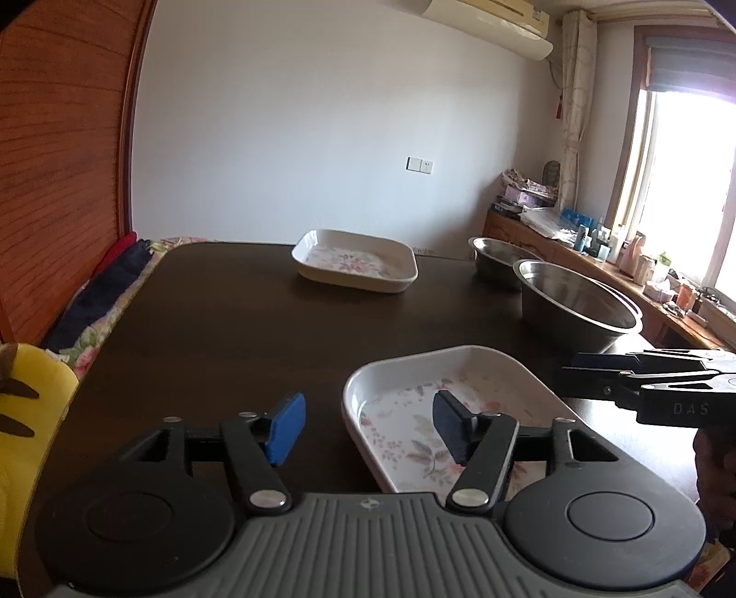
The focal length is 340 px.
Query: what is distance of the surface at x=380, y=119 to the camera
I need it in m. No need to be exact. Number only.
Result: 1.9
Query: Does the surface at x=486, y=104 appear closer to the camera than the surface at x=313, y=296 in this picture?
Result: No
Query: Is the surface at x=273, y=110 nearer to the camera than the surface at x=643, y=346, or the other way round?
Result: surface at x=643, y=346
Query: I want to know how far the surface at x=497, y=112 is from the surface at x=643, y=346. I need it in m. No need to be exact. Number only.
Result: 2.2
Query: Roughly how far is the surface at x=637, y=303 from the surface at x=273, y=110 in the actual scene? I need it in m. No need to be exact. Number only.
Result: 2.2
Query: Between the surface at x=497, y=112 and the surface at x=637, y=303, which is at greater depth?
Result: surface at x=497, y=112
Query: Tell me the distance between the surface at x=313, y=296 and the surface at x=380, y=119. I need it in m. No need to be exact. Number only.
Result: 1.9
